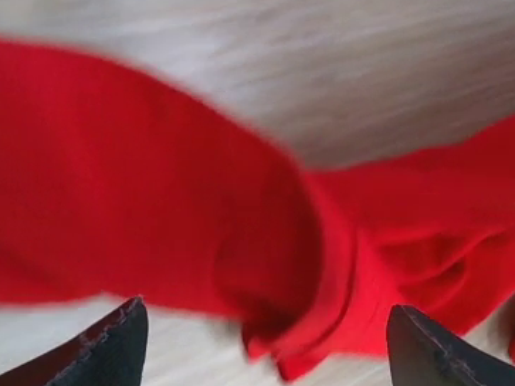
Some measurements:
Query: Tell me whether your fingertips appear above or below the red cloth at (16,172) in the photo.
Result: Below
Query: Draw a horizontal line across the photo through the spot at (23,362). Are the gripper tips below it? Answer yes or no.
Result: No
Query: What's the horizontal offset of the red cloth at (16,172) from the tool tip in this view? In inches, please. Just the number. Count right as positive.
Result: -3.0
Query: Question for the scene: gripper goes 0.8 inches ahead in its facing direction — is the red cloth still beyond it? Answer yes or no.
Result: Yes
